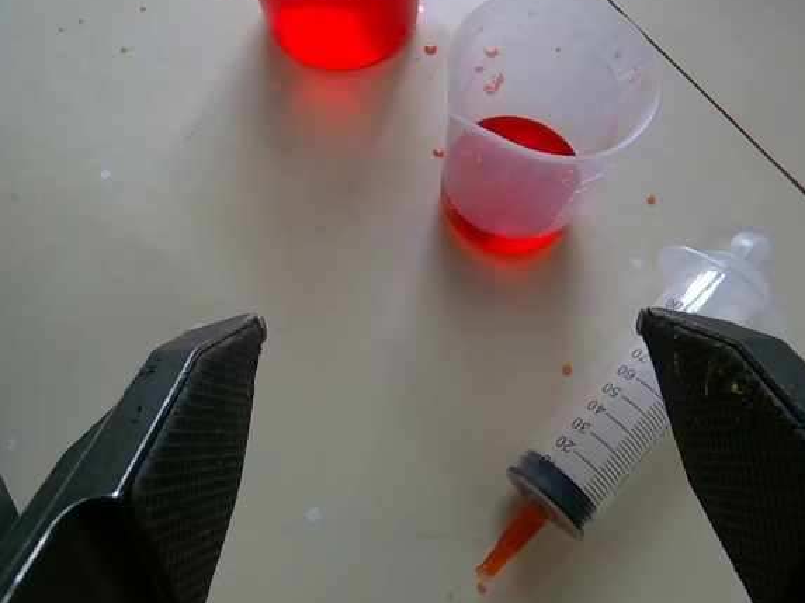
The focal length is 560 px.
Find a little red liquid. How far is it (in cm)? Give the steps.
Location: (333, 27)
Edge pixels: (264, 12), (416, 12)
Size in the image = 416 - 264 = 152 px
True size ≈ 7.7 cm
Distance = focal length · true size / size in the image = 560 · 7.7 / 152 = 28.4 cm
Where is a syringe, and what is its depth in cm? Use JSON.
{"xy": [592, 444], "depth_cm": 20.8}
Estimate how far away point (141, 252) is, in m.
0.261
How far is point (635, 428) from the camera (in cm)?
21.1
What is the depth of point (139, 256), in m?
0.261
